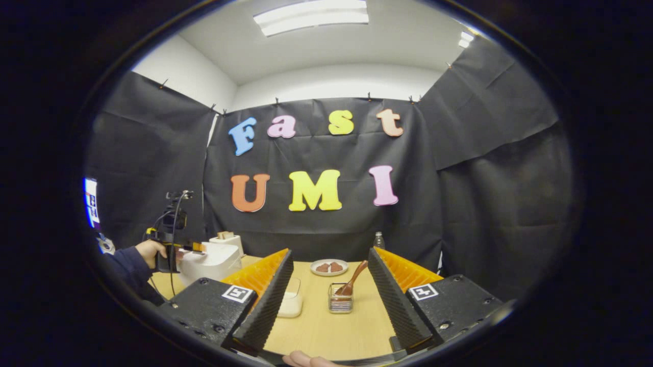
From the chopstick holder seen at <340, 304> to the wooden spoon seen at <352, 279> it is 96 mm.
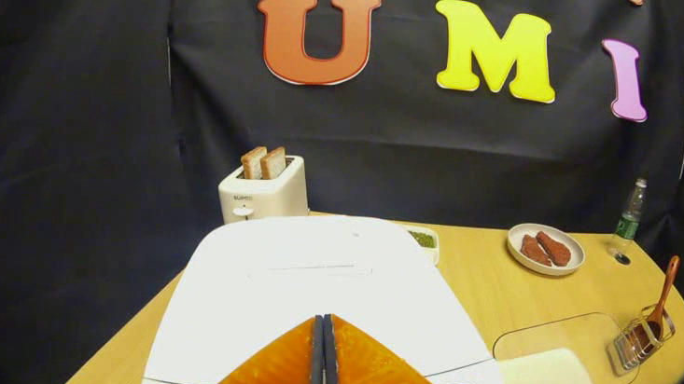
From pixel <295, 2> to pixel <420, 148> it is 557 mm.
